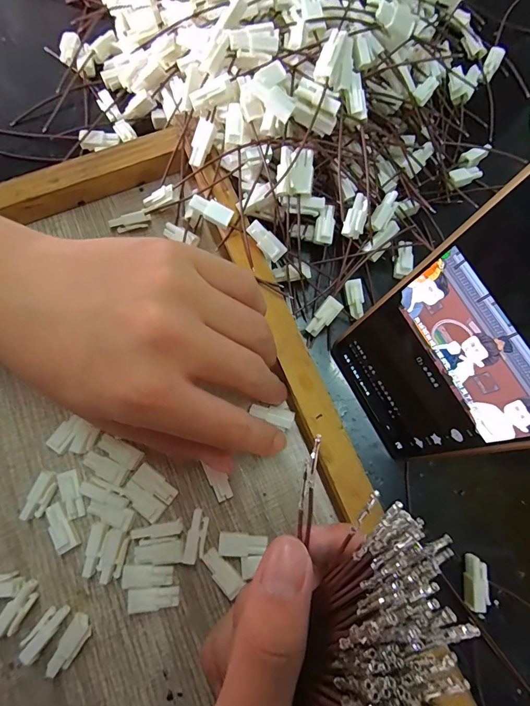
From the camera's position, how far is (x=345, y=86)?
0.686 feet

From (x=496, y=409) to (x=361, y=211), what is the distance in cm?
13.6

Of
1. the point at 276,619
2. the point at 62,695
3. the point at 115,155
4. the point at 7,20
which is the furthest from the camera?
the point at 7,20

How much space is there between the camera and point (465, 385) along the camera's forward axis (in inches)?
5.95

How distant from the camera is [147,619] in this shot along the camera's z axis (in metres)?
0.193

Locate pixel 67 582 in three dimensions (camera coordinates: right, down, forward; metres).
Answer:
(-0.104, 0.121, 0.197)

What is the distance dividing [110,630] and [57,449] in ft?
0.318

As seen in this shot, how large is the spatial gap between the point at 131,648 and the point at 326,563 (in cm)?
13.3

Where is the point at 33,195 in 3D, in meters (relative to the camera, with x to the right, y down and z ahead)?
(-0.143, -0.097, 0.232)

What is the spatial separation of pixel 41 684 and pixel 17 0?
0.473 m

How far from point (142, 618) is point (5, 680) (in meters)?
0.071

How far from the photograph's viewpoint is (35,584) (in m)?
0.194

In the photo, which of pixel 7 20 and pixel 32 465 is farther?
pixel 7 20

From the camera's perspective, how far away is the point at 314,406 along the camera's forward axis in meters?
0.203

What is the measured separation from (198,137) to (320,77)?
76 mm

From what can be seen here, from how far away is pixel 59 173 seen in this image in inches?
9.25

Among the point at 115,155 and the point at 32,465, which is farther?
the point at 115,155

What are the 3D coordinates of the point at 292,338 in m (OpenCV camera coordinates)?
(0.016, -0.008, 0.210)

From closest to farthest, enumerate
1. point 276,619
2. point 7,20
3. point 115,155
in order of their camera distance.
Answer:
point 276,619, point 115,155, point 7,20

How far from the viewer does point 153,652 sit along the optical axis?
0.622ft

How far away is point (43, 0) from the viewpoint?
30.4cm

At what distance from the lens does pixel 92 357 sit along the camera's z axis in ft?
0.455

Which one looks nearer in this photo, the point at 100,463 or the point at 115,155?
the point at 100,463
